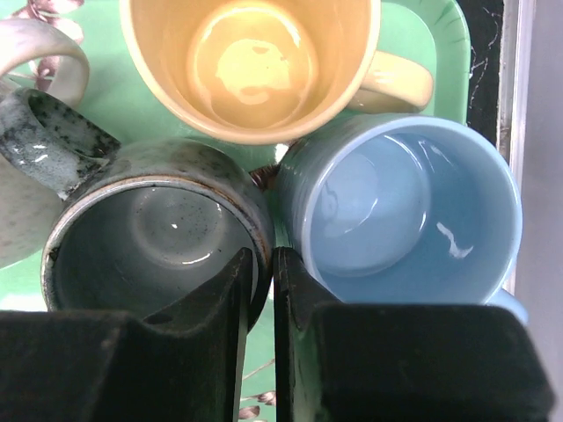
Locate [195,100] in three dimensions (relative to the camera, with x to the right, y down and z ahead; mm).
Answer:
(-46, -60, 183)

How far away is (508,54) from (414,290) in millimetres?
163

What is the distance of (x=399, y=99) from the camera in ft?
0.431

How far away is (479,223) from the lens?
0.157 metres

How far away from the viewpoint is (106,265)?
15.8 cm

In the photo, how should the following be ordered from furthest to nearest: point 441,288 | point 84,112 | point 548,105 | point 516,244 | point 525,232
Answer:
point 525,232 → point 548,105 → point 84,112 → point 441,288 → point 516,244

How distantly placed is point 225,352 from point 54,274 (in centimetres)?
8.9

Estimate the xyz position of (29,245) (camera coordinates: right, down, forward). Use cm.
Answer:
(-11.9, 1.5, 16.1)

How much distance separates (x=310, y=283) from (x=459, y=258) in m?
0.103

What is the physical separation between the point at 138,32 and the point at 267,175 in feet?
0.371

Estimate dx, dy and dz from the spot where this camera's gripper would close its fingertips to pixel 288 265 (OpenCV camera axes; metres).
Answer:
(0.010, 0.000, -0.032)

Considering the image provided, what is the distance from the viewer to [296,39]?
0.617 feet

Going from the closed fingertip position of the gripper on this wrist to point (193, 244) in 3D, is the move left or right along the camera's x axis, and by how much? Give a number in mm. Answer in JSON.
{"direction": "left", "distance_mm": 40}

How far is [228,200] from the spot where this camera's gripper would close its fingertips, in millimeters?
35

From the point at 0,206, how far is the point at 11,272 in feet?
0.327

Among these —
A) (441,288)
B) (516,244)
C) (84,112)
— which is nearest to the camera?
(516,244)

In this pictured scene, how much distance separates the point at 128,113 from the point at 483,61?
0.707ft

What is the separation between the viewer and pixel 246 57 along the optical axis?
18.9 cm

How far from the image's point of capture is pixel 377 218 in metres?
0.216

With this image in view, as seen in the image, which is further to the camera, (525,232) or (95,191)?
(525,232)

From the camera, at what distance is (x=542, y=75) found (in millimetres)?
233

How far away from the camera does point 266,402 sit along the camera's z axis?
0.240m

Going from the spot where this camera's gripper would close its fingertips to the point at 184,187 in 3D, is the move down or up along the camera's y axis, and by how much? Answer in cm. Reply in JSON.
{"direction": "up", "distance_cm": 2.6}

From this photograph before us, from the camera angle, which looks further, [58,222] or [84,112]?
[84,112]

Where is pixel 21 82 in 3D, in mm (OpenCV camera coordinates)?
(-144, -73, 189)

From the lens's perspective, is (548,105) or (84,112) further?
(548,105)

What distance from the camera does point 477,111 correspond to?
0.217 m
